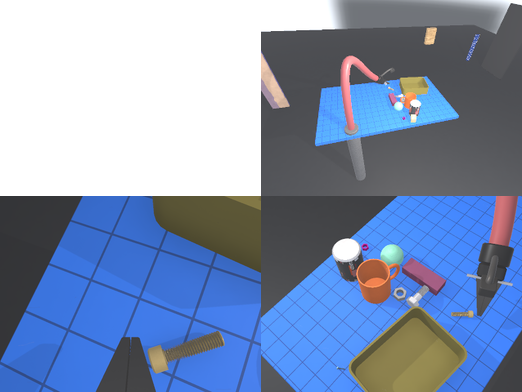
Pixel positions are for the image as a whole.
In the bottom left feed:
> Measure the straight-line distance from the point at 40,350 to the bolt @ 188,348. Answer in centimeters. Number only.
12
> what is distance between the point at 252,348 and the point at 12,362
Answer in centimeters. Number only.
20
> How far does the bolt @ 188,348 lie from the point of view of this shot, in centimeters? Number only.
15
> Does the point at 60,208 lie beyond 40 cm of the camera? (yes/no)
Yes.
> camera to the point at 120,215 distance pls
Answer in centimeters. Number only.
19
